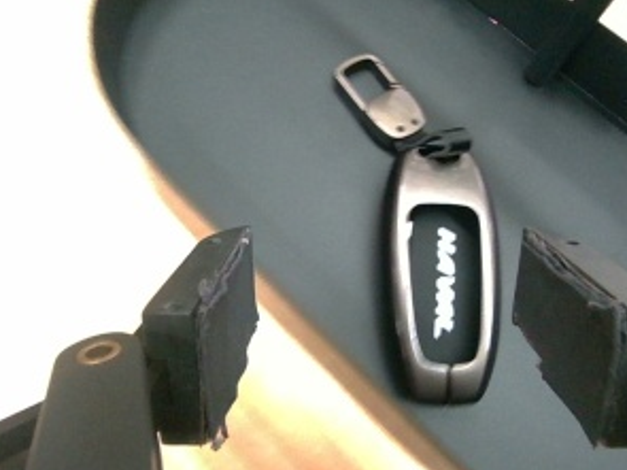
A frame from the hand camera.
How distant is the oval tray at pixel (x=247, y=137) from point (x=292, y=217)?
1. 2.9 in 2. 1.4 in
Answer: 2
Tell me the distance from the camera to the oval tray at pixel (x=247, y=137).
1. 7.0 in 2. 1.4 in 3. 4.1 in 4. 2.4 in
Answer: 1
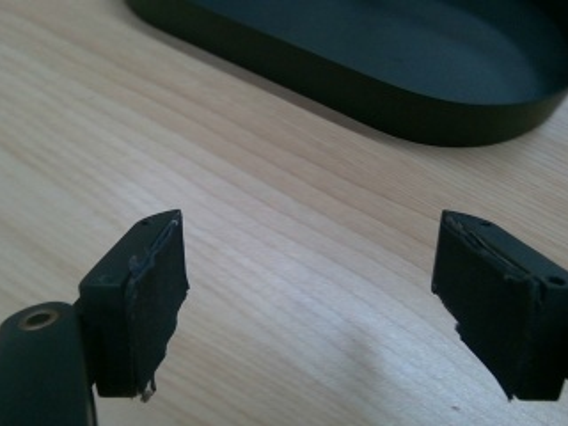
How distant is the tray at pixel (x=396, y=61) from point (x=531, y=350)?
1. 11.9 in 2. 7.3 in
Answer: 2
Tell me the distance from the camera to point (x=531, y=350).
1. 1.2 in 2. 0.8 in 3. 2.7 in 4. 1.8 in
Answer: 3
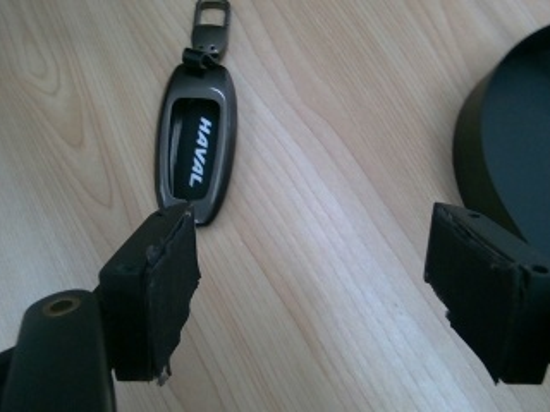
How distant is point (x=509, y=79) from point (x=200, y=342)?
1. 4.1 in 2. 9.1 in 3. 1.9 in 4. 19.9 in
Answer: 2
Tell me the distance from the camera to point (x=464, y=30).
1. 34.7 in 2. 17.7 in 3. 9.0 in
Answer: 3
